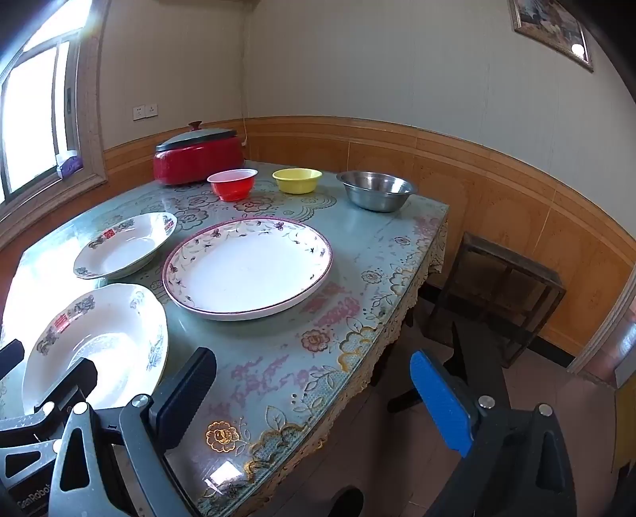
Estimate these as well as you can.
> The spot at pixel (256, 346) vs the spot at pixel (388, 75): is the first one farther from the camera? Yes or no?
no
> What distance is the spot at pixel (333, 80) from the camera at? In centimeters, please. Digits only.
110.8
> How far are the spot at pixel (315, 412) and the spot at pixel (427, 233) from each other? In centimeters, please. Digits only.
37.3
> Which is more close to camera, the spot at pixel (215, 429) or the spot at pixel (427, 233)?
spot at pixel (215, 429)
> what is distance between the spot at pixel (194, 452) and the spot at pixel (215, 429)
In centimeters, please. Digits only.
2.7
